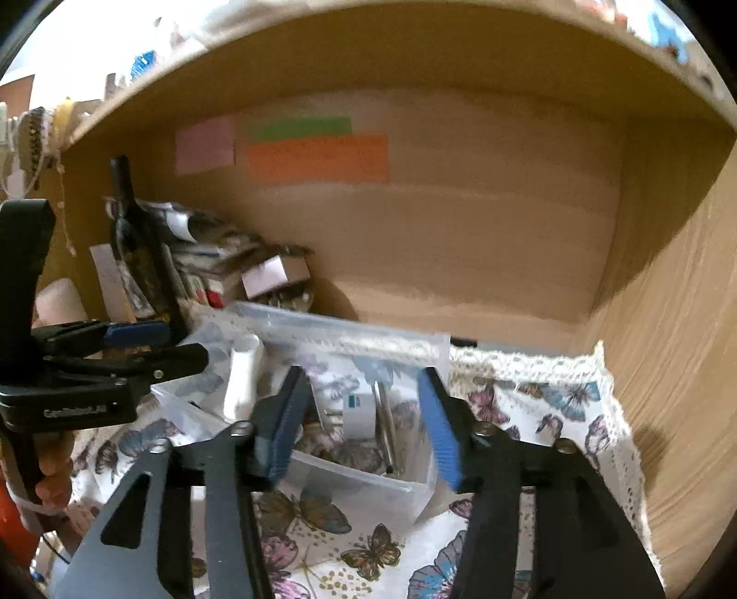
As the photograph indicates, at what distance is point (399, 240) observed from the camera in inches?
14.44

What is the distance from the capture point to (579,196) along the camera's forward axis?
0.851ft

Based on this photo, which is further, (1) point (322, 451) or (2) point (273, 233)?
(2) point (273, 233)

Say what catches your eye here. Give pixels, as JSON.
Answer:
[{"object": "clear bin", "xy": [369, 484]}]

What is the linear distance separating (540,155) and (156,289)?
51.6cm

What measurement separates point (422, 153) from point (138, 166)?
0.568 m

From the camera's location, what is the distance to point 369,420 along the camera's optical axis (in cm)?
23.3

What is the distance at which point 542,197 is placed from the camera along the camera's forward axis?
28.0cm

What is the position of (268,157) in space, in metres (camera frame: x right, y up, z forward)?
(-0.132, 0.213, 0.355)

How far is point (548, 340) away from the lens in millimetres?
363

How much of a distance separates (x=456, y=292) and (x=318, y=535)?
332 mm

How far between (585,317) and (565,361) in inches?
3.68

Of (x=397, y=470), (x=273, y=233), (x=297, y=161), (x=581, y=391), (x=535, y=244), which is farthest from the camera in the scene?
(x=273, y=233)

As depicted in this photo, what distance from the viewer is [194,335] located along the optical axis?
0.268m

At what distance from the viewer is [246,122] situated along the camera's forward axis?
1.091 ft

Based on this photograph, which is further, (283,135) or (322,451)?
(283,135)

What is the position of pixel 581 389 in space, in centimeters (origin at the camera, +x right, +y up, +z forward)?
(27.2, -10.3, 26.1)

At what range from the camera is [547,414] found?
0.824 feet
